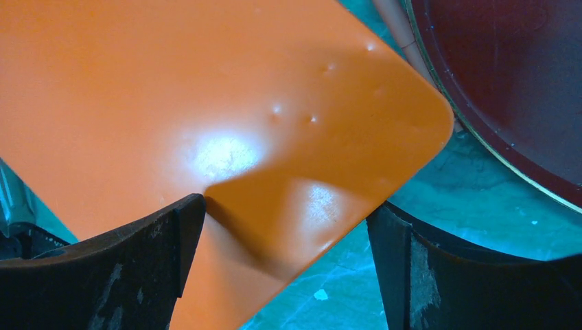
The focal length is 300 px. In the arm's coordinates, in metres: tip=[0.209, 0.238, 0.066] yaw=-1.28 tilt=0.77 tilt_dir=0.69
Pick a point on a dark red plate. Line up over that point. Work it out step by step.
Dark red plate: at (502, 45)
Spot straight below the gripper: (284, 201)
Gap right in the picture ~ 0.099 m
Gap up in the picture ~ 0.079 m
Picture right, in the arm's axes = (cos(yaw), sin(yaw)) = (cos(-1.28), sin(-1.28)) = (0.287, -0.958)
Picture up, in the arm's axes = (-sin(yaw), cos(yaw)) = (0.958, 0.287)
Move = gap right * picture right + gap up * picture up = 0.099 * (0.287, -0.958) + 0.079 * (0.958, 0.287) = (0.104, -0.072) m
Goal = tip + move = (0.209, 0.238) + (0.104, -0.072) = (0.313, 0.166) m
Length of the move = sqrt(0.104**2 + (-0.072)**2) = 0.126 m
Lined up before moving (within 0.02 m)? 0.126 >= 0.02, so no
